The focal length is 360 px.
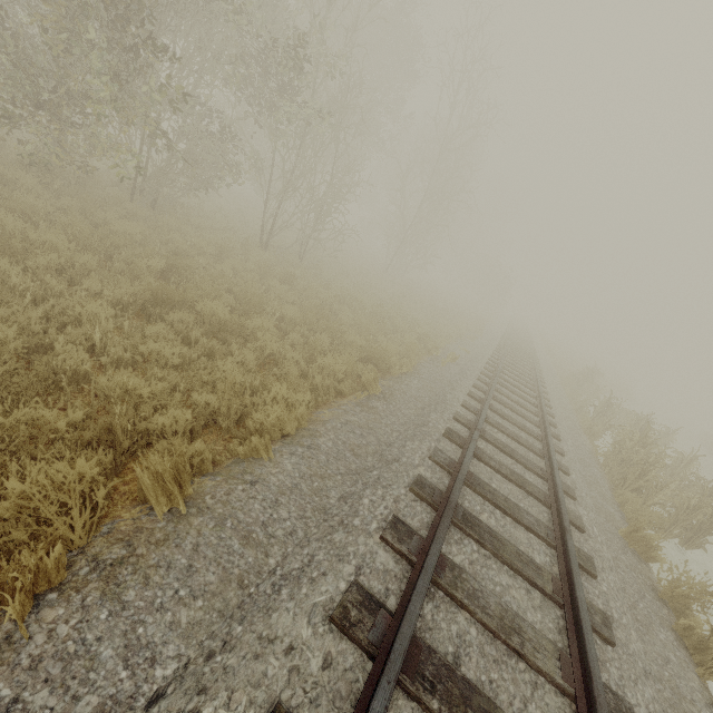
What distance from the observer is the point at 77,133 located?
9602 mm

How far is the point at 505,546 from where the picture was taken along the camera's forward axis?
4176 millimetres

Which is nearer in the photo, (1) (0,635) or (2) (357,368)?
(1) (0,635)

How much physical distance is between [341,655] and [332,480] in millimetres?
1804

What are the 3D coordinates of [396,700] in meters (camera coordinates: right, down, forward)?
(0.26, 2.25, 2.34)

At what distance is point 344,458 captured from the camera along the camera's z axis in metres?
4.58

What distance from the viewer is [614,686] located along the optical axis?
3227 mm

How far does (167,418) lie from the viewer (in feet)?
13.0

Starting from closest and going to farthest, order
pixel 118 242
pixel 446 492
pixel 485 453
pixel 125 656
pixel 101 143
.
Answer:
pixel 125 656, pixel 446 492, pixel 485 453, pixel 118 242, pixel 101 143

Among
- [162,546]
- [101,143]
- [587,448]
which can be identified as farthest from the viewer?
[587,448]

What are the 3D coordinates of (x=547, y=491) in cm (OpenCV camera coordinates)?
(328, 233, 613)

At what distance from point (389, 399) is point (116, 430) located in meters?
4.51

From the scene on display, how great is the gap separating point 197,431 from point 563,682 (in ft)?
14.1

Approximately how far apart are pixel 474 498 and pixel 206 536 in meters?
3.50

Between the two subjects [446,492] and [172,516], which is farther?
[446,492]

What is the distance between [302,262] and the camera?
15.3 m

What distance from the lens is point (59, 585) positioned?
2.21 m

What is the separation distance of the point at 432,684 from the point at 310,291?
33.7 feet

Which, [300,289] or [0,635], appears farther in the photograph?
[300,289]

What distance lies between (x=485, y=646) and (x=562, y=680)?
2.26 feet

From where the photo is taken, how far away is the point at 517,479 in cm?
586

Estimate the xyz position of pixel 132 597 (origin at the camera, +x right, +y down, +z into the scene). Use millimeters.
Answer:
(-1444, 1551, 2293)

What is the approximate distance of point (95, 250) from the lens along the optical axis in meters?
7.00
